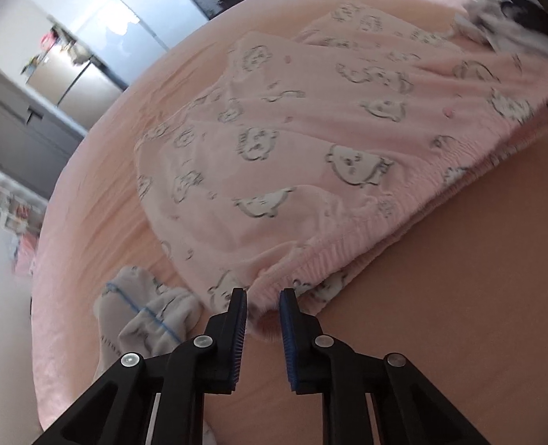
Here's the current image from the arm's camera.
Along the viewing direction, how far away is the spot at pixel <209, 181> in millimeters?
203
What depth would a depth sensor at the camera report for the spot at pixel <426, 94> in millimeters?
144
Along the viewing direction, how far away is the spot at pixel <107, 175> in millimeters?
387
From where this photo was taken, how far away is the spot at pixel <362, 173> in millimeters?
138
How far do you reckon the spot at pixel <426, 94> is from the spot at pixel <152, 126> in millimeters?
412
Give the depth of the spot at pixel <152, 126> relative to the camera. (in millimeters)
369
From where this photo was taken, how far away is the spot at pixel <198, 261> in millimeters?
171
